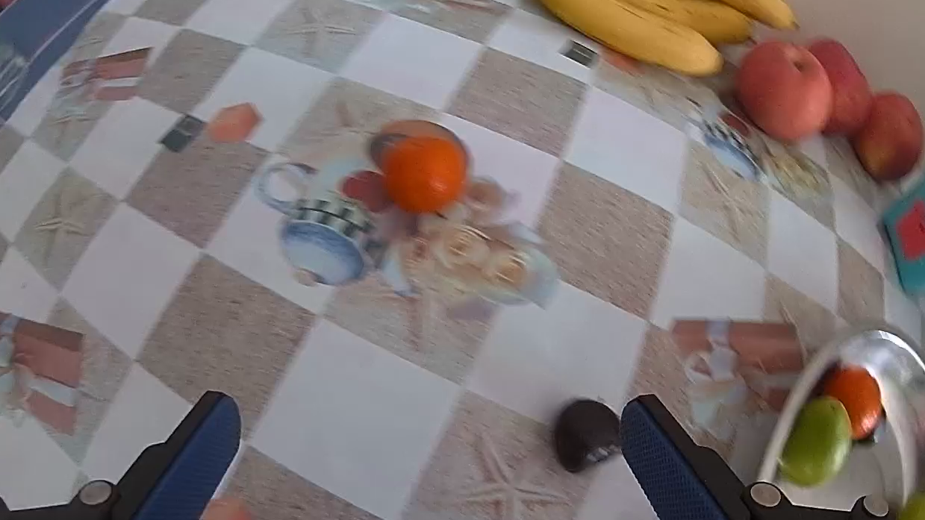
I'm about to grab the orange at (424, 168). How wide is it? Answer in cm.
~3cm
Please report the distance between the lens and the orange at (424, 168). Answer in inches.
~7in
